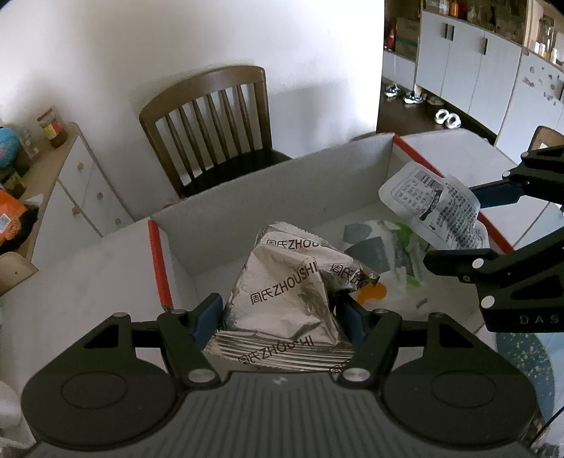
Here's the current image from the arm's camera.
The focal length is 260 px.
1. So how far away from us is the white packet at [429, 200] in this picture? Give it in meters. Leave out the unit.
0.150
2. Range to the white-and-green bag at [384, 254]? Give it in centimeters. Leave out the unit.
24.7
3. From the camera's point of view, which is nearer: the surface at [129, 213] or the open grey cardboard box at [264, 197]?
open grey cardboard box at [264, 197]
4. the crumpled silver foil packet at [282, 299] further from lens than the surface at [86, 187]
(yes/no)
no
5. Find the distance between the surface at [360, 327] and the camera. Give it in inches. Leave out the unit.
4.0
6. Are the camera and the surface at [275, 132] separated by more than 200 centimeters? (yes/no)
no
